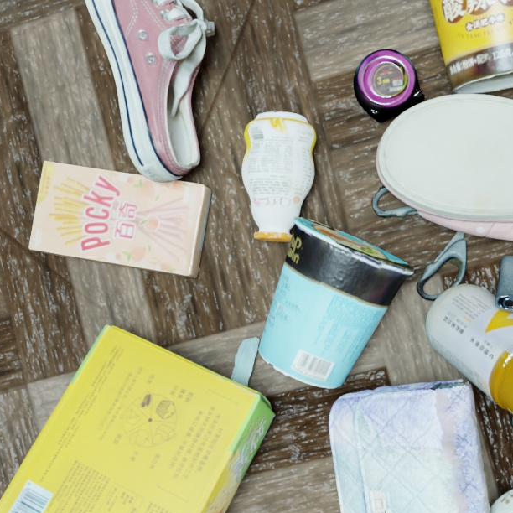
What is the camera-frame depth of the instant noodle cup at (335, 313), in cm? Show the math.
Edges: (359, 238), (297, 381)
True span parallel to the image plane ≈ 13.2 cm
Span in pixels = √((359 - 297)² + (381 - 238)²) = 156 px
Focal length ≈ 770 px
Depth = focal length · true span / span in pixels = 770 · 13.2 / 156 = 65.2 cm
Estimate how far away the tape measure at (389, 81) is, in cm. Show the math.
Edges: (367, 55), (401, 113)
True span parallel to the image plane ≈ 5.9 cm
Span in pixels = √((401 - 367)² + (113 - 55)²) = 67 px
Depth = focal length · true span / span in pixels = 770 · 5.9 / 67 = 67.8 cm
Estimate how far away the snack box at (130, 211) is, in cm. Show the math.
Edges: (35, 204), (204, 233)
True span parallel to the image plane ≈ 15.7 cm
Span in pixels = √((204 - 35)² + (233 - 204)²) = 171 px
Depth = focal length · true span / span in pixels = 770 · 15.7 / 171 = 70.7 cm
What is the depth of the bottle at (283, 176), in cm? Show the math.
Edges: (280, 111), (274, 242)
True span parallel to the image plane ≈ 11.4 cm
Span in pixels = √((280 - 274)² + (242 - 111)²) = 131 px
Depth = focal length · true span / span in pixels = 770 · 11.4 / 131 = 67.0 cm
